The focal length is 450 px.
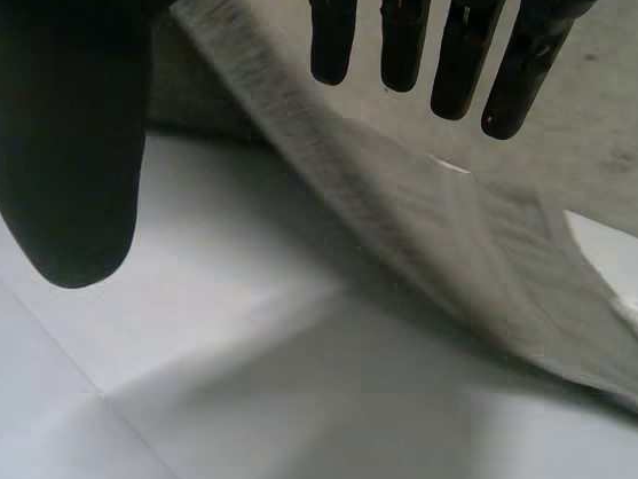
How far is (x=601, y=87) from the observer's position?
0.495 meters

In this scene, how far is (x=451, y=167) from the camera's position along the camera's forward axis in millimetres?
604

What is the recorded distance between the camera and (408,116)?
63.5 centimetres

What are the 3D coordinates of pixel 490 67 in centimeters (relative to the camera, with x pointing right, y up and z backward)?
(21.6, 21.6, -55.6)

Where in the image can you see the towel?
(473, 241)

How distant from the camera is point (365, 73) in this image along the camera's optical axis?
2.165ft

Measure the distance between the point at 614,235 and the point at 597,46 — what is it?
211mm

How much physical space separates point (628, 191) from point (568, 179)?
0.062m

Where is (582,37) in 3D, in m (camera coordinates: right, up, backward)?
(0.297, 0.228, -0.495)

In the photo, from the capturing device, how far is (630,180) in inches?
19.61

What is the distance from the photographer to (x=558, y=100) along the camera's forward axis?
523 mm

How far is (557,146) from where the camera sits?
21.02 inches

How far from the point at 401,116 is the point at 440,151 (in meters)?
0.078

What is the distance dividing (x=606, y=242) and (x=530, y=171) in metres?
0.133

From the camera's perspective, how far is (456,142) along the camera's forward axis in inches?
23.75
